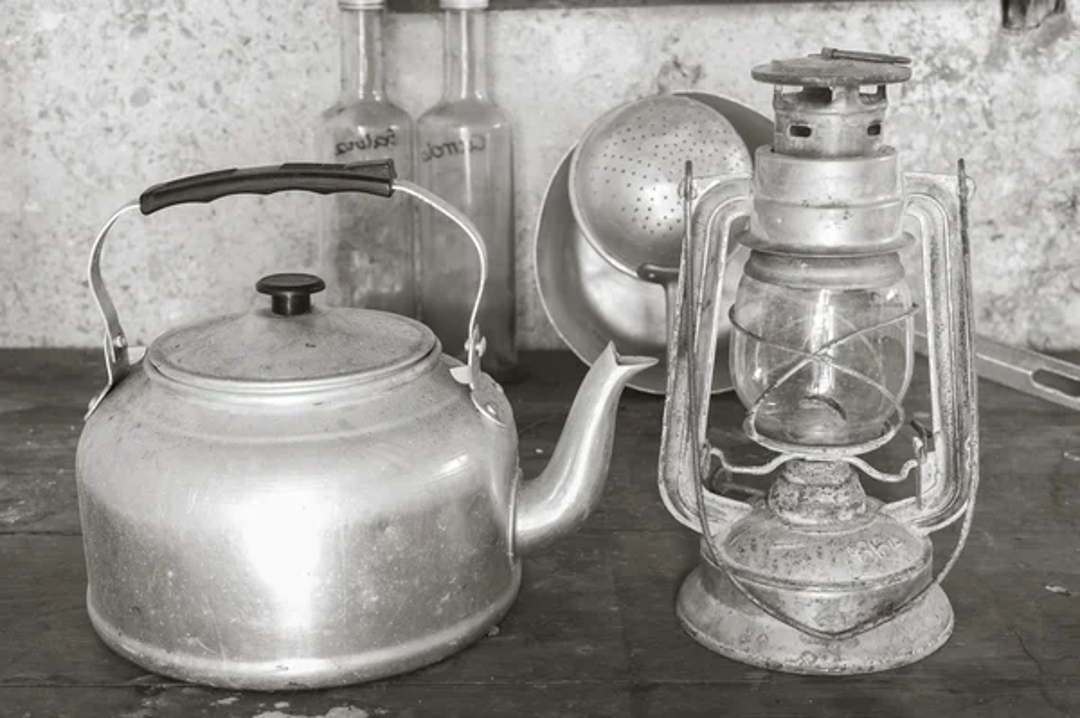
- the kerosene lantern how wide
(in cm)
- About 13.4 centimeters.
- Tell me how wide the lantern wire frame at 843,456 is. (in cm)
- About 10.5 centimeters.
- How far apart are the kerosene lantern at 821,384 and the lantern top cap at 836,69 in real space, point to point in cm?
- About 15.7 centimeters.
